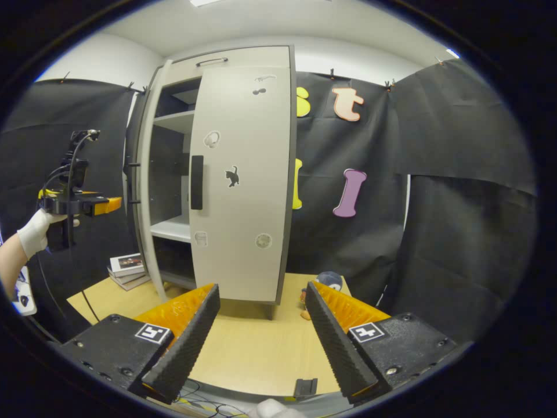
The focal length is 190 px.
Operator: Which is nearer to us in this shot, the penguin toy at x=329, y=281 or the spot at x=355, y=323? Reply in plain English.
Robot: Comparing how far the penguin toy at x=329, y=281 and the spot at x=355, y=323 are from the camera, the nearer is the spot at x=355, y=323.
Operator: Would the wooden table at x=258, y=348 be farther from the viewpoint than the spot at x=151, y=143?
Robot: no
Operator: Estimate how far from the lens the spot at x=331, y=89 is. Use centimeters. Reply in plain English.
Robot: The spot at x=331, y=89 sits 85.5 cm from the camera.
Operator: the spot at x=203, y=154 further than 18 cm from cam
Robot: yes
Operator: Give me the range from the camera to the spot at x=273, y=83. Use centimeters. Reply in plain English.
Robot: The depth of the spot at x=273, y=83 is 38.9 cm.
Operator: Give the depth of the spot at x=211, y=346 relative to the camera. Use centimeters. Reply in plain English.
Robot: The spot at x=211, y=346 sits 39.5 cm from the camera.
